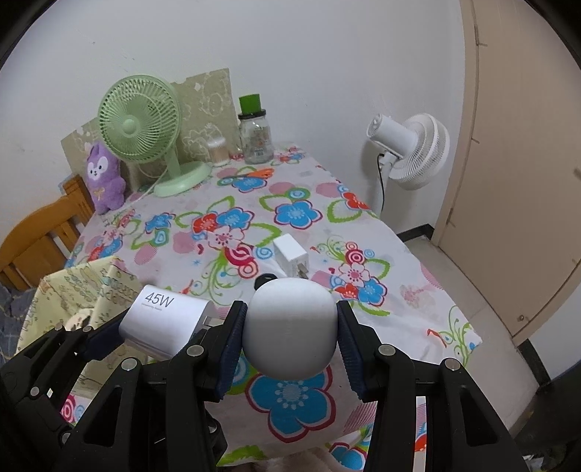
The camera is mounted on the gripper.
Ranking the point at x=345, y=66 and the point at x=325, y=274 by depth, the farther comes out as the point at x=345, y=66.
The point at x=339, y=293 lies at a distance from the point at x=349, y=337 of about 17.3 centimeters.
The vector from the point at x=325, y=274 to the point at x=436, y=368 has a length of 22.1 centimeters.
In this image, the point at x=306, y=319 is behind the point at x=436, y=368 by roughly 3.7 centimeters.
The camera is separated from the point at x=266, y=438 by 14.3 centimeters.
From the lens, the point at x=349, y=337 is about 8.4 centimeters away.
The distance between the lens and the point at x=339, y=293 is 25.2 centimeters.
